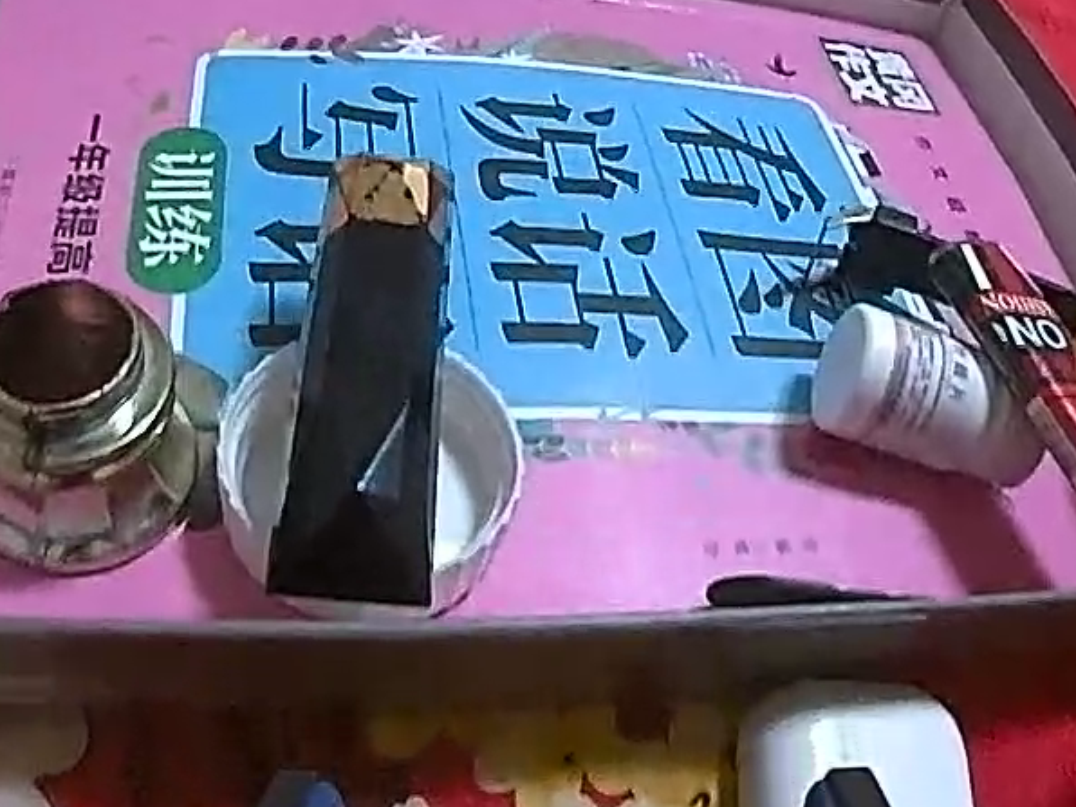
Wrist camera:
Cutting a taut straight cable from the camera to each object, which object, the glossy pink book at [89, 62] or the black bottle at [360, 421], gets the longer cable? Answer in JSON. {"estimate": "the glossy pink book"}
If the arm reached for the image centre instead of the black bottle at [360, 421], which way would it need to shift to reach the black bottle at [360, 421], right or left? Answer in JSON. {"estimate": "left"}
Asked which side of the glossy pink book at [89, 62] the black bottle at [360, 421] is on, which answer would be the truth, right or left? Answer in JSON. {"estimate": "right"}
